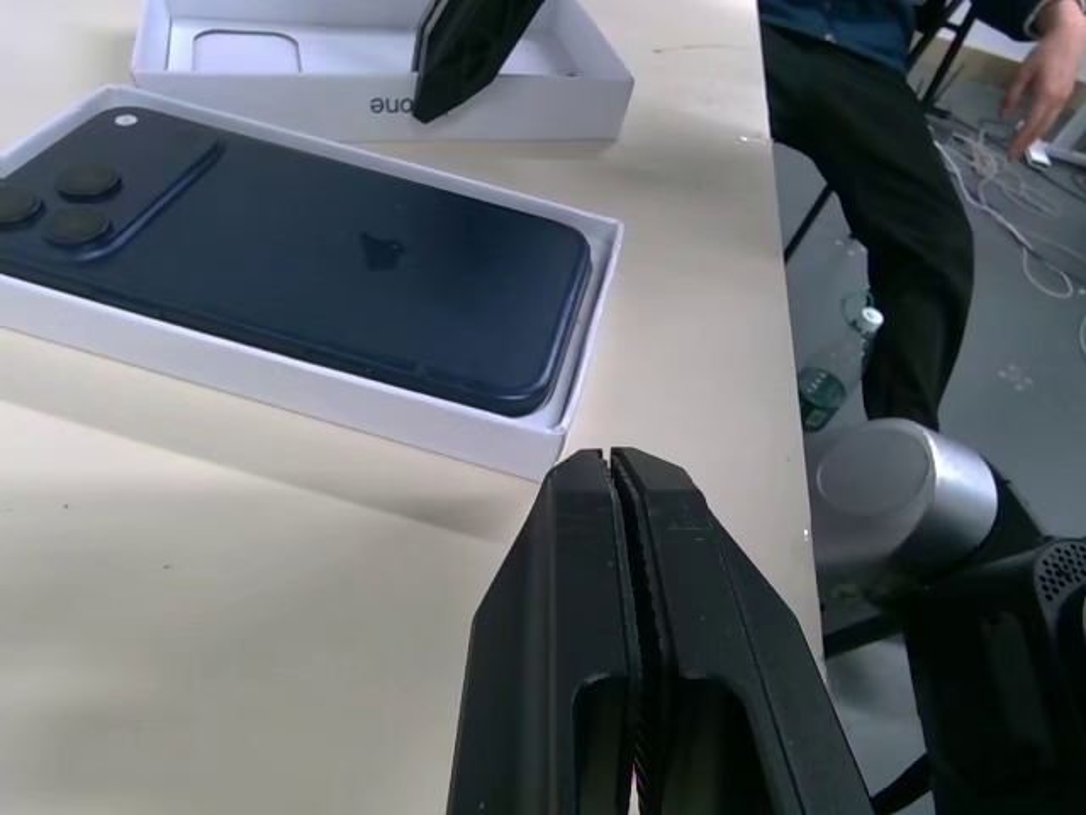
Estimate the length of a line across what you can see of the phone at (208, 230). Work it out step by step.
Physical size: about 14.6 cm
Opposite edges: (11, 176), (572, 330)
Size in the image = sqrt((572 - 11)^2 + (330 - 176)^2) = 582 px
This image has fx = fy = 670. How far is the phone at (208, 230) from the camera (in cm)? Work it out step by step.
Depth = focal length * physical size / size in the image = 670 * 14.6 / 582 = 16.8 cm
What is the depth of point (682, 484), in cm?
8.1
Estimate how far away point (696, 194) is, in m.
0.265
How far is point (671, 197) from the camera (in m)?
0.260
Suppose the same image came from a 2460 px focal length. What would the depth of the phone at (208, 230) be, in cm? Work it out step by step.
Depth = focal length * physical size / size in the image = 2460 * 14.6 / 582 = 61.7 cm
